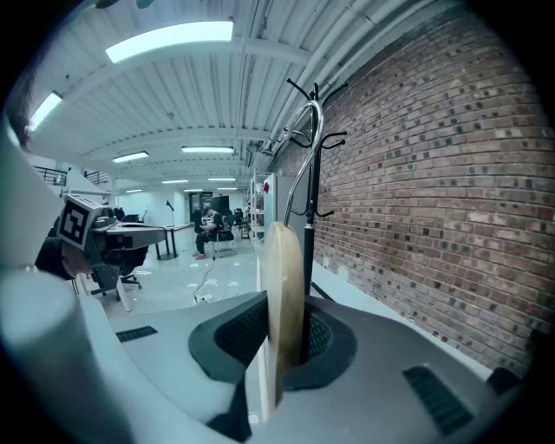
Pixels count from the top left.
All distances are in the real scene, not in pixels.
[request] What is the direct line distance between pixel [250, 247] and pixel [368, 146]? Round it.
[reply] 3.5m
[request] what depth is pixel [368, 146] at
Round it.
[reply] 0.9m
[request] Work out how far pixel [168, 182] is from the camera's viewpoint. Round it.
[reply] 3.7m
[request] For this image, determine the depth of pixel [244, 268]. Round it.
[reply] 2.3m
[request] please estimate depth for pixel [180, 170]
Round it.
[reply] 3.8m
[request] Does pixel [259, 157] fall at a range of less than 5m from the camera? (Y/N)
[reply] Y
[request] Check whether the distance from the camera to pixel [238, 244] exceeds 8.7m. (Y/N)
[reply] N
